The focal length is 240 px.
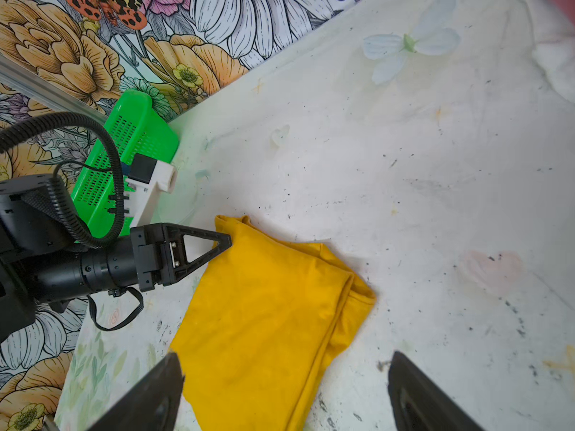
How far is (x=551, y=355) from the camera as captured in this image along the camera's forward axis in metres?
0.154

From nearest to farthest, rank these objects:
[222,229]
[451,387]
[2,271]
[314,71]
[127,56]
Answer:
[451,387] < [2,271] < [222,229] < [314,71] < [127,56]

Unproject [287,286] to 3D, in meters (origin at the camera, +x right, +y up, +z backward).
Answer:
(0.000, -0.074, -0.260)

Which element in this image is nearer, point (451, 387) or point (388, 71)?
point (451, 387)

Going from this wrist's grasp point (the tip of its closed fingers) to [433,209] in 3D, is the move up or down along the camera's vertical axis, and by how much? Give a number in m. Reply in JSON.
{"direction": "up", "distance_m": 0.060}

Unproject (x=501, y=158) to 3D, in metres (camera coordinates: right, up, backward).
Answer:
(0.177, 0.043, -0.205)

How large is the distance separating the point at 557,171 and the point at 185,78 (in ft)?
2.096

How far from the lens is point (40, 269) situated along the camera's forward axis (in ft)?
0.777

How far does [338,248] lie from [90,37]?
2.090 feet

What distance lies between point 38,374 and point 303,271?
0.755 metres

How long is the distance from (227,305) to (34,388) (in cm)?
65.5

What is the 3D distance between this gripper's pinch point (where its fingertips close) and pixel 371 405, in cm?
16.2

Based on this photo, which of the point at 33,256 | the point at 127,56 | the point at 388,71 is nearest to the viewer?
the point at 33,256

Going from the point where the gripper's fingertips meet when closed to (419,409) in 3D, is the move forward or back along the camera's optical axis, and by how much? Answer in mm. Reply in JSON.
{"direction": "back", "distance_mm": 23}

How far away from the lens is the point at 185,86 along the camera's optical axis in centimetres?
58.9

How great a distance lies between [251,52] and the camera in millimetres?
492

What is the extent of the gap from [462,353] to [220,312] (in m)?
0.246

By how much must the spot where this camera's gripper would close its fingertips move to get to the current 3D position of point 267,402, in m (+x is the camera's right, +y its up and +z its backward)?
(-0.017, -0.114, -0.134)

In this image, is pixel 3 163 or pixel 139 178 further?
pixel 3 163

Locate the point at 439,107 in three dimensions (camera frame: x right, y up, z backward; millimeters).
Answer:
(151, 100, -248)

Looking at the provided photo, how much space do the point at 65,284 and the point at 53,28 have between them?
1.783 ft

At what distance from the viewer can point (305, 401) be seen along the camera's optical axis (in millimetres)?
207

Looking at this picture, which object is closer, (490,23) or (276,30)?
(490,23)

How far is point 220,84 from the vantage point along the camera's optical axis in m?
0.570

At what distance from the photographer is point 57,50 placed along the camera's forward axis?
0.539 m

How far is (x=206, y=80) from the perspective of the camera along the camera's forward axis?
56.4 cm

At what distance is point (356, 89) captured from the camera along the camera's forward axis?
317 mm
